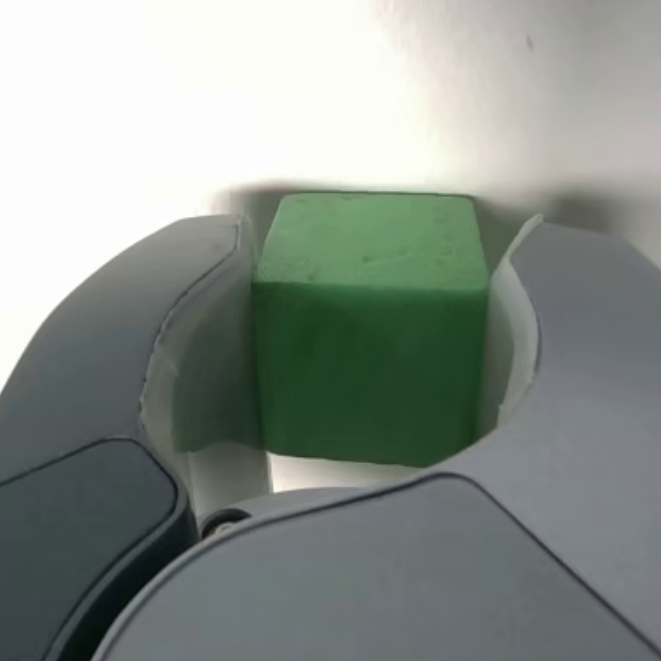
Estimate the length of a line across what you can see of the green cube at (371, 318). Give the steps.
True size ≈ 5.4 cm
Edges: (371, 193), (371, 461)
Size in the image = 461 - 193 = 268 px
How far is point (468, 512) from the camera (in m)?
0.060
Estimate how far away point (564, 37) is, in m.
0.125
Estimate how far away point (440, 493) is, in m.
0.062
